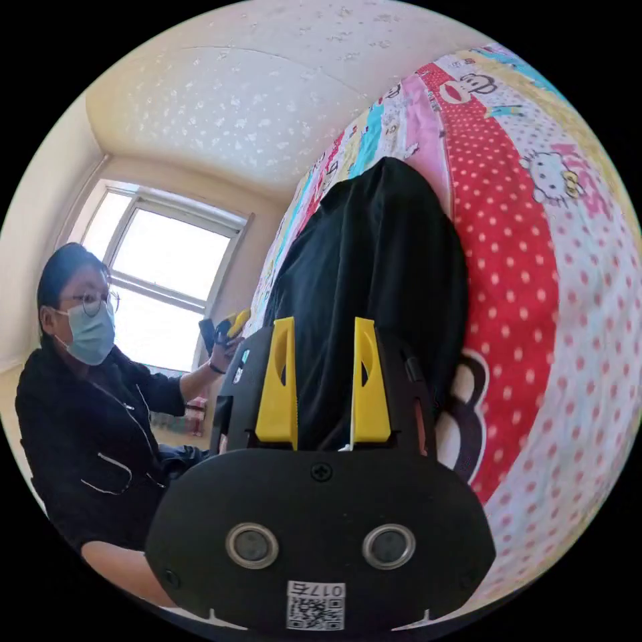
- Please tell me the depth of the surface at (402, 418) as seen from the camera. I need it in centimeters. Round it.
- 6 cm
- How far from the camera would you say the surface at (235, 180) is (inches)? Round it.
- 49 in
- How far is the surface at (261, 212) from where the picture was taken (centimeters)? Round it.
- 149 cm
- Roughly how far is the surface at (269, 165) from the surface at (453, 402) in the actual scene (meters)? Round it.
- 1.69 m
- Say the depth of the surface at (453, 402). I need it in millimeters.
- 117 mm
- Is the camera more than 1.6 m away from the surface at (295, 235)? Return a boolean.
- False
